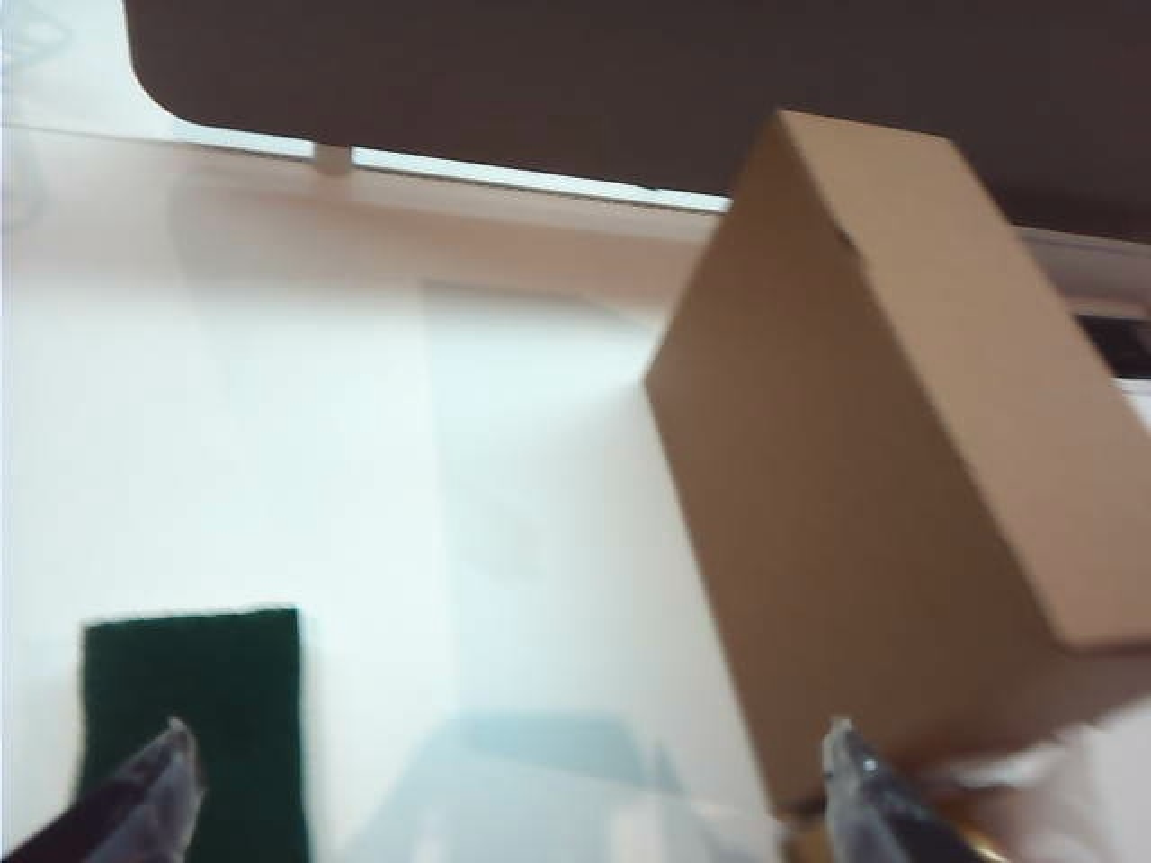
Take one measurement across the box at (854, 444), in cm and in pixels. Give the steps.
Real size ~ 19.4 cm
Edges: (679, 497), (1107, 369)
Apparent size = sqrt((1107 - 679)**2 + (497 - 369)**2) = 447 px
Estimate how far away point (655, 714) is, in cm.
35.2
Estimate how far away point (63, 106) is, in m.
0.462
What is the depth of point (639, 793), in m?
0.329
